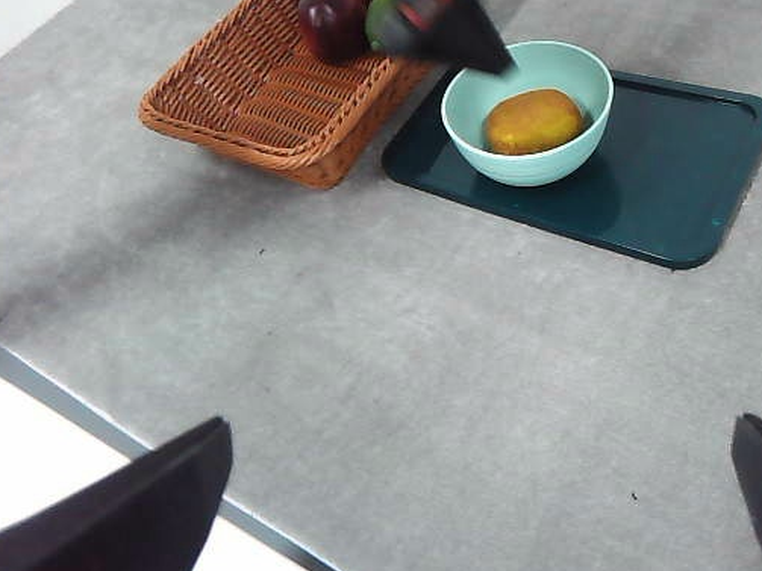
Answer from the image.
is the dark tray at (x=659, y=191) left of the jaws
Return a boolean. False
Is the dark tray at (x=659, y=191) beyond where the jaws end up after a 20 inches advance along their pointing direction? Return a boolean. False
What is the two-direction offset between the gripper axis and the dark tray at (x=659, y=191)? Right by 4.9 inches, down by 1.8 inches
